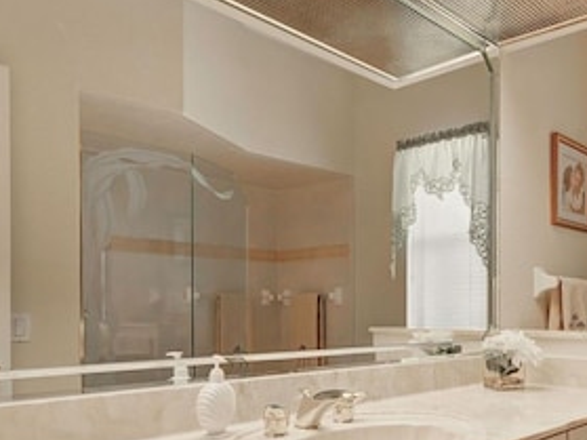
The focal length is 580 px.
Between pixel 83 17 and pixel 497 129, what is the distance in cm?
136

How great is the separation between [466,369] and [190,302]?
99 cm

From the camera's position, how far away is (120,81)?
1.21 m

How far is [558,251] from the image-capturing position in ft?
7.44

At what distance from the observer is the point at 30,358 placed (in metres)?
1.06

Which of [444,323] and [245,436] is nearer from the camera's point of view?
[245,436]

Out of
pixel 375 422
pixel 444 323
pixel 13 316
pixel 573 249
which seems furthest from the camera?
pixel 573 249

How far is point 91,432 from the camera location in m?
1.07

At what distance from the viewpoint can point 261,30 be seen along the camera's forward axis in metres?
1.48

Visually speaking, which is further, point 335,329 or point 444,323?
point 444,323

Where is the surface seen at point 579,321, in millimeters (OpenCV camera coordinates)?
(1106, 385, 2053)

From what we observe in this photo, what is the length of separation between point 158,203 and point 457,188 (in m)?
1.04

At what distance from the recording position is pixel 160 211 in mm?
1199

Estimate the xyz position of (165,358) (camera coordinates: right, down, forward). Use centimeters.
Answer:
(-24, 28, 119)

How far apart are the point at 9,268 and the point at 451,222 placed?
1.23 m

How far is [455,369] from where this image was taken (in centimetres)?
175

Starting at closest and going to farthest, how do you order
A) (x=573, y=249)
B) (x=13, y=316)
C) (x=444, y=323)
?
(x=13, y=316), (x=444, y=323), (x=573, y=249)

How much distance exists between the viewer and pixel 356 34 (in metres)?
1.68

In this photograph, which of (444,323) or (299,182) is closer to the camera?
(299,182)

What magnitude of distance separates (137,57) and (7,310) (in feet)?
1.71

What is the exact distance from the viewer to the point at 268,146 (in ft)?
4.57

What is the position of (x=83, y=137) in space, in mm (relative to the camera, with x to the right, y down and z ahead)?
(-347, -130, 1151)

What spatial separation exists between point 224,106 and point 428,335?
0.90 m
